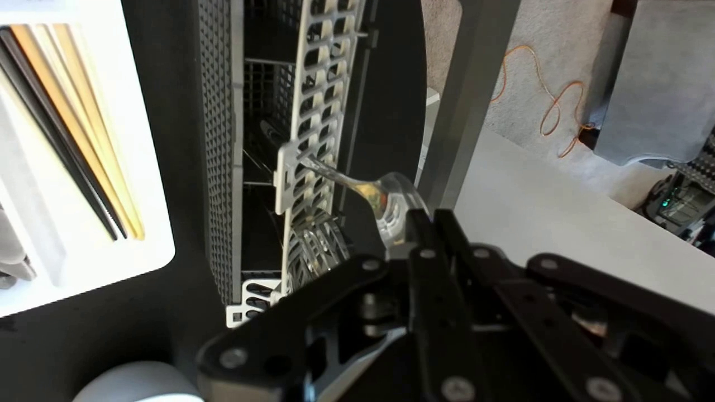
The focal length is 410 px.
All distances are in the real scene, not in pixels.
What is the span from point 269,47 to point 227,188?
0.358ft

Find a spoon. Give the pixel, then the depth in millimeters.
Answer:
(380, 201), 198 millimeters

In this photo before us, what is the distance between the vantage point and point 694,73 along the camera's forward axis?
1.65 metres

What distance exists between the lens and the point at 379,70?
446 mm

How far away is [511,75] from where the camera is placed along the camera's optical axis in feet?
5.57

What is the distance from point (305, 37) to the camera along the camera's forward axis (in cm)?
22.3

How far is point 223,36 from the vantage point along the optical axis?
258 mm

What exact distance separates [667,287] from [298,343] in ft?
3.44

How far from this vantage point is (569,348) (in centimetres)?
7.9

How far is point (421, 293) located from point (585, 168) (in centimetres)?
285.9

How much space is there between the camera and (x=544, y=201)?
107.0 cm

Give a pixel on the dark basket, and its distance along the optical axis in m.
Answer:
[220, 145], 0.310 m

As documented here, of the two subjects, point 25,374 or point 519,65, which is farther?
point 519,65

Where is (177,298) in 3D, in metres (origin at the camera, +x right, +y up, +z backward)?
(-0.213, -0.113, -0.479)

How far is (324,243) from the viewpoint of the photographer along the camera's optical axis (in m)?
0.30

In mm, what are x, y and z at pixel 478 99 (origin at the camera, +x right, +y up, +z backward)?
(56, 48, -193)

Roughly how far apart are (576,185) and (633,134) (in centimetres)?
121.8

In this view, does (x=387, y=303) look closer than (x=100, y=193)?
Yes

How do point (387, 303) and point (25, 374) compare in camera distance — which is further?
point (25, 374)
